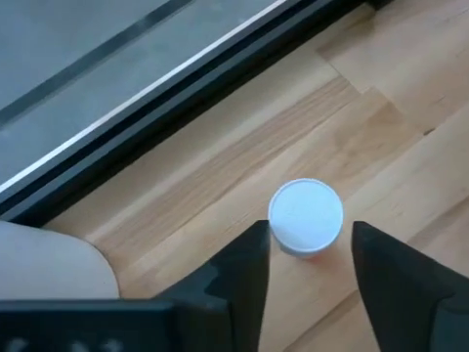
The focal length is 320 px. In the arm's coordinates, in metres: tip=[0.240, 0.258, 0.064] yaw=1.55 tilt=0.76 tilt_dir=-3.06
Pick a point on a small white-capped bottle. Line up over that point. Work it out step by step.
Small white-capped bottle: pixel (306, 215)
Going straight down, the gripper lands at: (312, 234)
Error right in the picture ≈ -0.001 m
Error up in the picture ≈ 0.001 m
Picture right, in the arm's axes = (cos(yaw), sin(yaw)) = (cos(1.55), sin(1.55)) = (0.021, 1.000)
Picture up, in the arm's axes = (-sin(yaw), cos(yaw)) = (-1.000, 0.021)
Move = error right × picture right + error up × picture up = -0.001 × (0.021, 1.000) + 0.001 × (-1.000, 0.021) = (-0.001, -0.001) m
Goal = tip + move = (0.240, 0.258) + (-0.001, -0.001) = (0.239, 0.257) m
Distance to move = √((-0.001)² + (-0.001)²) = 0.001 m
Lined up before the move (within 0.02 m)? 0.001 < 0.02, so yes
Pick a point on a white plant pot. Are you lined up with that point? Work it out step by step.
White plant pot: pixel (26, 269)
Going straight down, the gripper lands at: (312, 234)
Error right in the picture ≈ -0.107 m
Error up in the picture ≈ -0.010 m
Picture right, in the arm's axes = (cos(yaw), sin(yaw)) = (cos(1.55), sin(1.55)) = (0.021, 1.000)
Picture up, in the arm's axes = (-sin(yaw), cos(yaw)) = (-1.000, 0.021)
Move = error right × picture right + error up × picture up = -0.107 × (0.021, 1.000) + (-0.010) × (-1.000, 0.021) = (0.008, -0.107) m
Goal = tip + move = (0.240, 0.258) + (0.008, -0.107) = (0.248, 0.151) m
Distance to move = √(0.008² + (-0.107)²) = 0.107 m
Lined up (within 0.02 m)? 0.107 ≥ 0.02, so no
